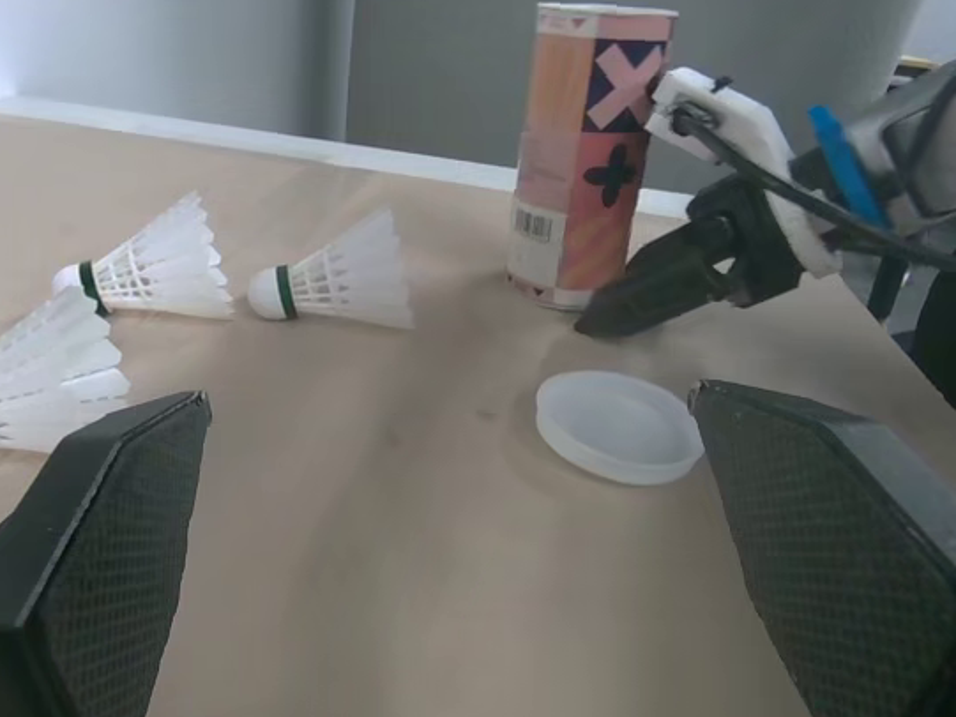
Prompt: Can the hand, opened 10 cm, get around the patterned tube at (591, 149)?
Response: yes

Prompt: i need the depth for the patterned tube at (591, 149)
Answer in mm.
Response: 350

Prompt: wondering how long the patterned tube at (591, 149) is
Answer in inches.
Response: 6

